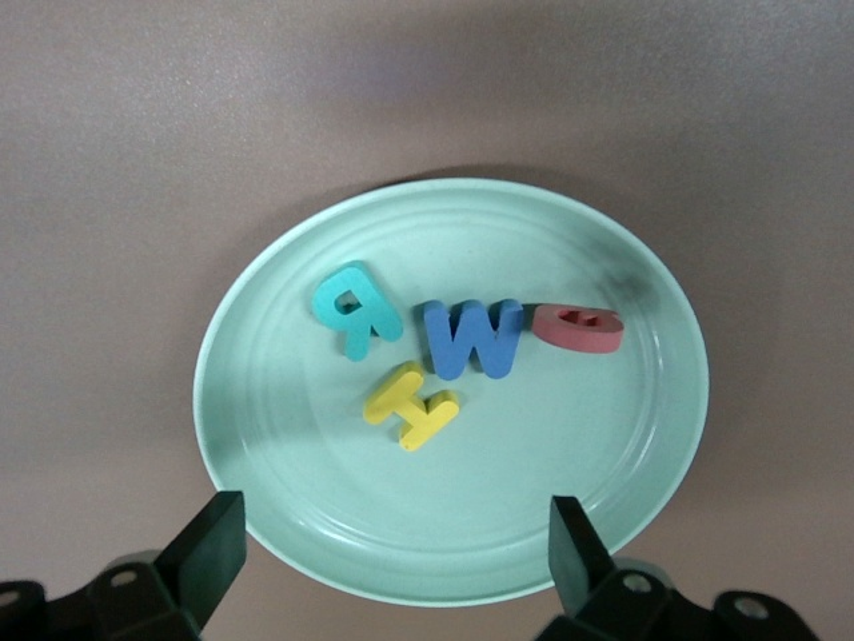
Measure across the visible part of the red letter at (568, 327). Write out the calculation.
True size ≈ 3.2 cm
Opposite edges: (531, 324), (623, 333)
Size in pixels = √((623 - 531)² + (333 - 324)²) = 92 px
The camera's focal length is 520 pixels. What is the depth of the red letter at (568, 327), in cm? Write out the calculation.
Depth = focal length × true size / size in pixels = 520 × 3.2 / 92 = 18.1 cm
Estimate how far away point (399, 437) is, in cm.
22.9
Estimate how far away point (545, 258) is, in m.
0.20
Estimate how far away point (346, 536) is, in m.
0.24
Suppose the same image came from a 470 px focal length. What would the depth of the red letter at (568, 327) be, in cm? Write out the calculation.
Depth = focal length × true size / size in pixels = 470 × 3.2 / 92 = 16.3 cm
